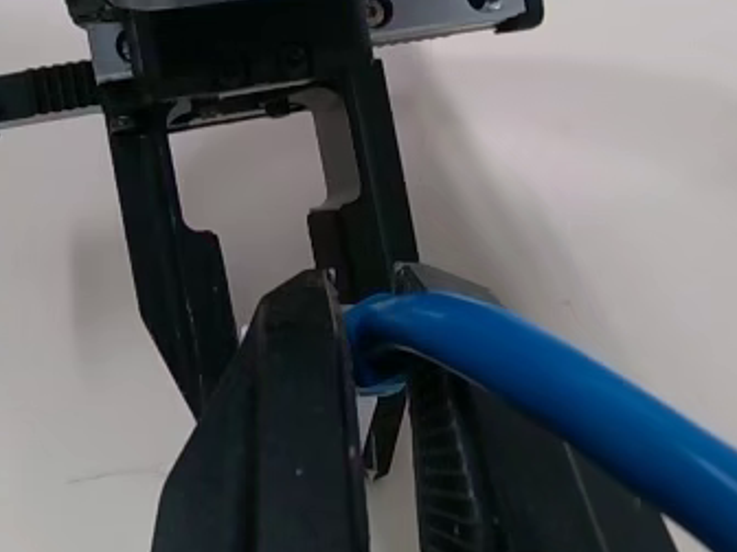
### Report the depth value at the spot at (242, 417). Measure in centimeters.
7.1 centimeters

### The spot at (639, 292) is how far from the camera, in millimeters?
205 millimeters

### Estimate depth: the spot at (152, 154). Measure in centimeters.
13.4 centimeters

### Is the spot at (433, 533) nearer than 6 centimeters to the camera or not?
no

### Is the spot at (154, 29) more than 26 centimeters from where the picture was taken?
no

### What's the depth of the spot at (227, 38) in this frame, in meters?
0.125 meters

